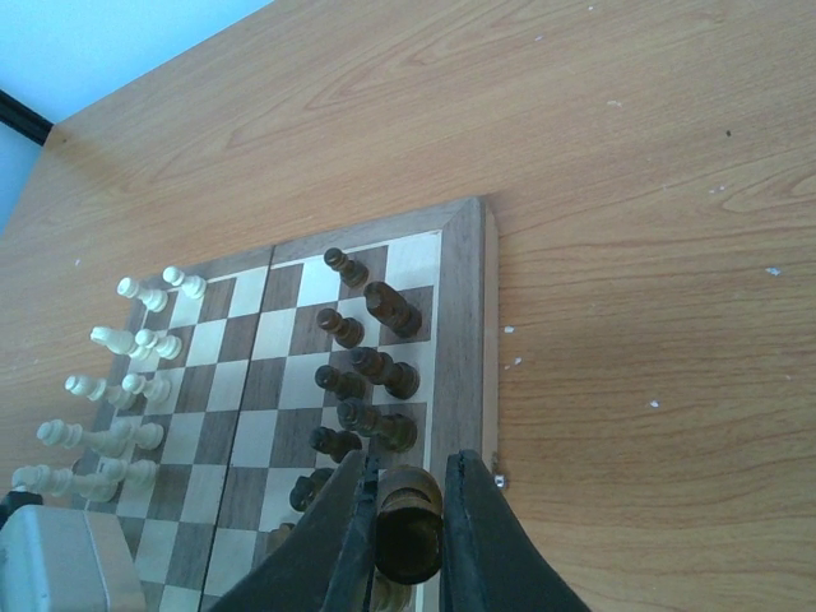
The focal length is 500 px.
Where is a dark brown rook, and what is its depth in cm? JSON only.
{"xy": [386, 305], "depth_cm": 22.9}
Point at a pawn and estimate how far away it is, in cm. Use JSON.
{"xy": [400, 379], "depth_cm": 22.9}
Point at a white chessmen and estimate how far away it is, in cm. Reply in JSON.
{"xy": [154, 298], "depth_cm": 35.9}
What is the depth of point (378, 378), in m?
0.219
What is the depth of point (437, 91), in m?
0.356
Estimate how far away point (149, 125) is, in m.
0.569
